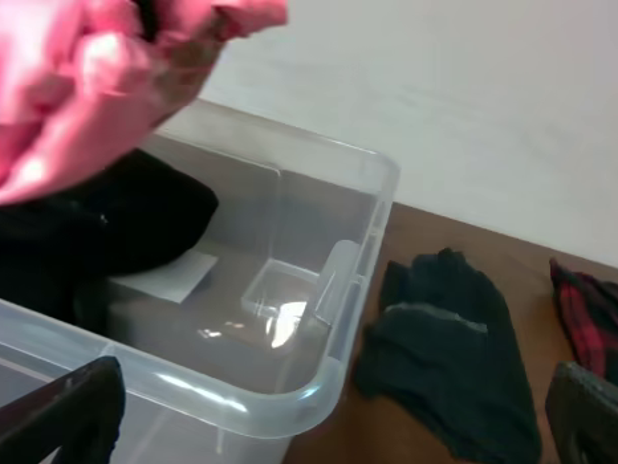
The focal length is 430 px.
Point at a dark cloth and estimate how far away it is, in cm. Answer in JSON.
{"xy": [439, 359], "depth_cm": 31.2}
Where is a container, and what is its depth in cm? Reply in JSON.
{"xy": [234, 357], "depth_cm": 30.7}
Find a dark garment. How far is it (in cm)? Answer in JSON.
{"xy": [36, 251], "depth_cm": 27.4}
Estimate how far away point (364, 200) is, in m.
0.37
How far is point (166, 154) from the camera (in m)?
0.39
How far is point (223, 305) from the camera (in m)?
0.35
